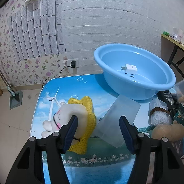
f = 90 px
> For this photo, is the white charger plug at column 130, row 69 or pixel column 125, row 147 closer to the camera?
Pixel column 125, row 147 is closer.
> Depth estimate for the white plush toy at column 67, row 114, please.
It's 13.0cm away.
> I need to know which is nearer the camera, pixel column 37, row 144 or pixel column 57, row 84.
That would be pixel column 37, row 144.
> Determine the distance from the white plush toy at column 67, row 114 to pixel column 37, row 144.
Straight line: 7.3cm.
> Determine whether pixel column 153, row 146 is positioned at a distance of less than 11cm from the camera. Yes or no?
Yes
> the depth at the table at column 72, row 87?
About 26.8cm.
